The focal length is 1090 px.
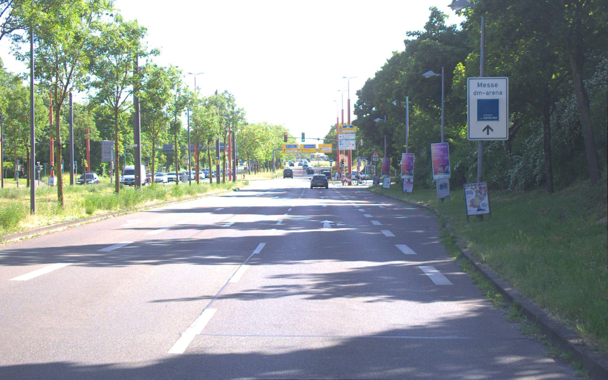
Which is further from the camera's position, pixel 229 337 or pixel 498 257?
pixel 498 257

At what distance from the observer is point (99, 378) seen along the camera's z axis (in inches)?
314

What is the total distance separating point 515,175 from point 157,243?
30.1 metres

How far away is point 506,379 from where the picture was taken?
8.27 meters

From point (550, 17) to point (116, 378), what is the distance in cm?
2216

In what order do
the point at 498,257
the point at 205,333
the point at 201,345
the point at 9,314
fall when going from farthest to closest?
the point at 498,257 → the point at 9,314 → the point at 205,333 → the point at 201,345

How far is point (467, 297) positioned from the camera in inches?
530

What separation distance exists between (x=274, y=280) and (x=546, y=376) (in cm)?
774

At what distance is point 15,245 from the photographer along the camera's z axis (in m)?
21.9

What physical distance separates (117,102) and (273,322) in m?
36.2

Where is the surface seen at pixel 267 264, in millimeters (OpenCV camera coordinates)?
(-581, 1300, 18192)

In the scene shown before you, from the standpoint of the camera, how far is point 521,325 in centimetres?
1107

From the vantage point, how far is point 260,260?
18876 millimetres

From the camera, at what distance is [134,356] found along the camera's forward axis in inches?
353

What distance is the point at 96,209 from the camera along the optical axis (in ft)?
114

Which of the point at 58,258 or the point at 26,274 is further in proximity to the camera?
the point at 58,258

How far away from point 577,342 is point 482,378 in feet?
4.38

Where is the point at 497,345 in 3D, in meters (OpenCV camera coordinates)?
(1.75, 1.42, 9.75)

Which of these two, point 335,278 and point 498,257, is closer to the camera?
point 335,278

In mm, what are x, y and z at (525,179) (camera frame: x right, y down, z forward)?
(9878, -292, 47868)

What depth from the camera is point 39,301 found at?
41.4 feet

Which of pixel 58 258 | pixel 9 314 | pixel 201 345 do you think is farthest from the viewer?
pixel 58 258

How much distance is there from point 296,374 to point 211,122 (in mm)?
66970
